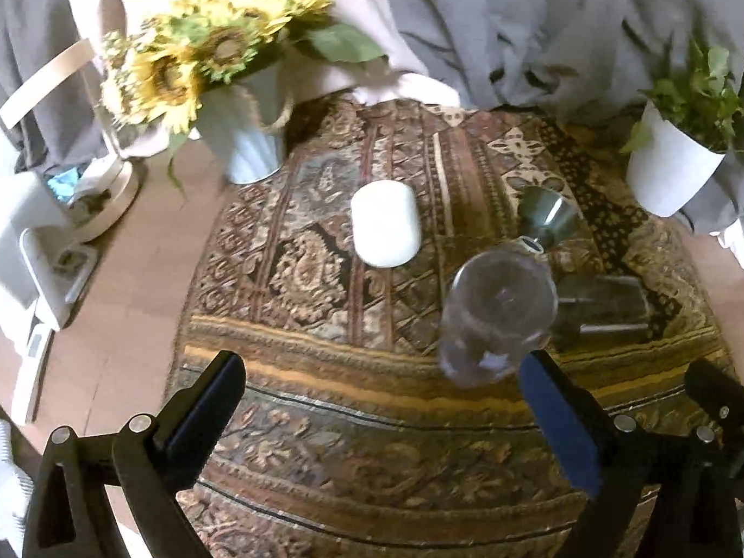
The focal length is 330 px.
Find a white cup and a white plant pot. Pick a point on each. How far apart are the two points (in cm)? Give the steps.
White cup: pixel (384, 214), depth ≈ 31.2 cm
White plant pot: pixel (233, 120), depth ≈ 34.3 cm
Gap across the image ≈ 21.5 cm
Depth gap = 34.3 - 31.2 = 3.1 cm
Total distance = √(gap across the image² + depth gap²) = √(21.5² + 3.1²) = 21.7 cm
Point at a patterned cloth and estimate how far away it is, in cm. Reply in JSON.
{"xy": [351, 474], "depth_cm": 22.6}
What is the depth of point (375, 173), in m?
0.437
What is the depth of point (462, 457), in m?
0.230
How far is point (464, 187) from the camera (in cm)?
41.6
